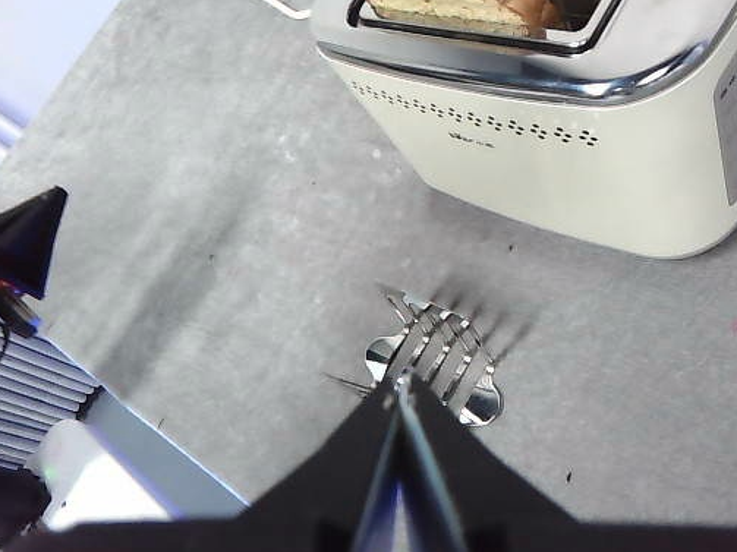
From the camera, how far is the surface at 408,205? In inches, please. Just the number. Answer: 21.4
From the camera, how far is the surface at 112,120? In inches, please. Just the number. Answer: 33.0
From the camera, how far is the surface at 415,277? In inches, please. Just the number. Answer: 20.0
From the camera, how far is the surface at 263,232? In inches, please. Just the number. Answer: 24.3
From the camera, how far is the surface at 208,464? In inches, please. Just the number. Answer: 20.9
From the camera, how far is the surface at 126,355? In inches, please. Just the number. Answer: 25.0
